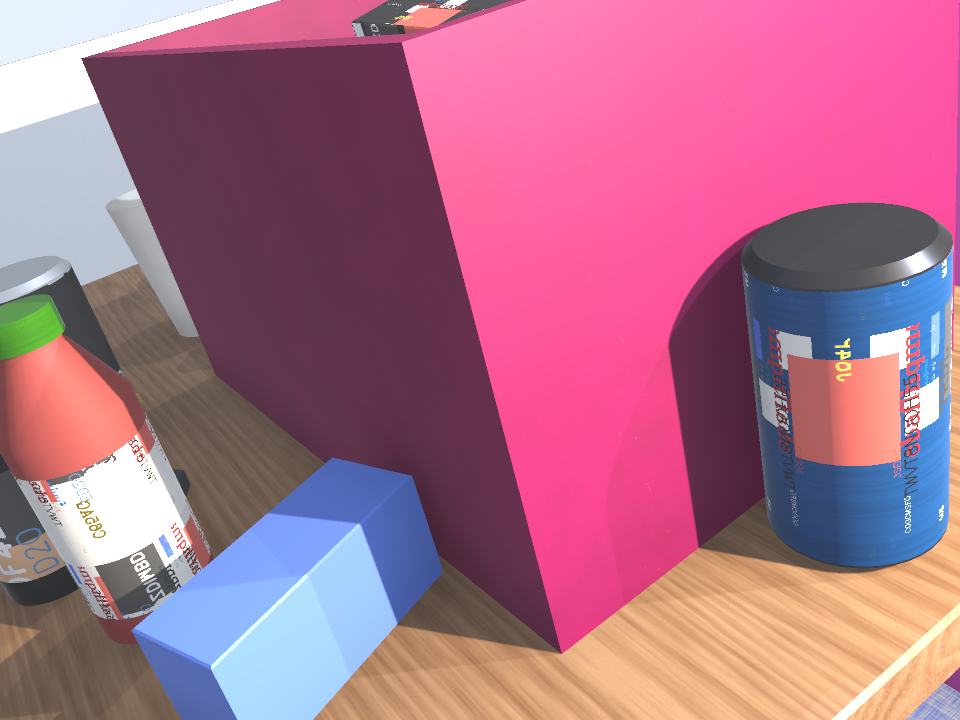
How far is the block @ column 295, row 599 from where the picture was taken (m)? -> From the lens, the block @ column 295, row 599 is about 0.310 m away.
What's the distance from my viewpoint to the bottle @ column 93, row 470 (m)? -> The distance between the lens and the bottle @ column 93, row 470 is 0.347 m.
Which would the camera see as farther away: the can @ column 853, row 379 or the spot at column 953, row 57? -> Of the can @ column 853, row 379 and the spot at column 953, row 57, the one with the larger depth is the spot at column 953, row 57.
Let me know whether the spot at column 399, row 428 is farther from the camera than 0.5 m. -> no
